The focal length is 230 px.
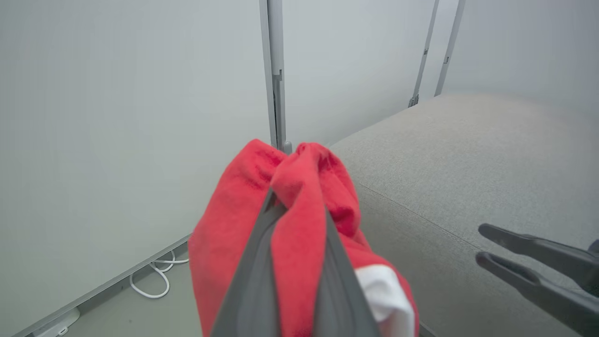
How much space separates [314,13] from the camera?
0.716 meters

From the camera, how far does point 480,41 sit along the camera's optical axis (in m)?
1.105

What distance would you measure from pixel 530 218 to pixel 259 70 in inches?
26.99

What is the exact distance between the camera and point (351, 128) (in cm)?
113.3

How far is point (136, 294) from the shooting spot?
62.1 centimetres

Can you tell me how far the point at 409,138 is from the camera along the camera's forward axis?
585mm

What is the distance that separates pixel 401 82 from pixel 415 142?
2.836 feet

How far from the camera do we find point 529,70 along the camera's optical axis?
3.260 ft

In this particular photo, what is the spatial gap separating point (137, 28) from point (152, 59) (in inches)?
2.40

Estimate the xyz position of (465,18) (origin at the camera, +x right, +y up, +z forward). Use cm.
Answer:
(83.6, 72.9, 111.5)

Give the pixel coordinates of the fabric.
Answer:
[299, 159]

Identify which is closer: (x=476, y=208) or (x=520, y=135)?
(x=476, y=208)

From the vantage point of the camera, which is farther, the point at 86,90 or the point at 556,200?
the point at 86,90

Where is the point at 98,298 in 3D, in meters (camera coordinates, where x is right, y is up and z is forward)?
(-0.563, -0.382, 0.607)

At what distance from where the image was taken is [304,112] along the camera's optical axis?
867mm

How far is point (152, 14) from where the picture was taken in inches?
17.66

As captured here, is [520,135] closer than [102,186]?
No

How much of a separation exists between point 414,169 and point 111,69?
642 mm
